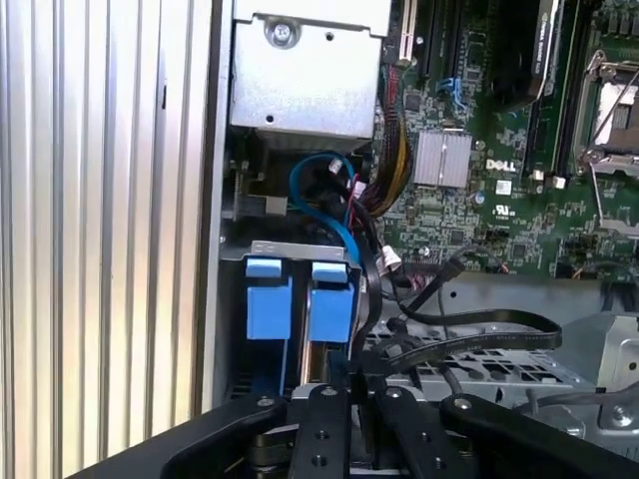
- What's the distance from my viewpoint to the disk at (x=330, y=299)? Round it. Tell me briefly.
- About 19 cm from the camera.
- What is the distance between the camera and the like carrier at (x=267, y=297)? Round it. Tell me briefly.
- Roughly 19 cm.
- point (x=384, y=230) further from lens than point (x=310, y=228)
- Yep.
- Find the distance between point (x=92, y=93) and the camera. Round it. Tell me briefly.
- 31 cm.
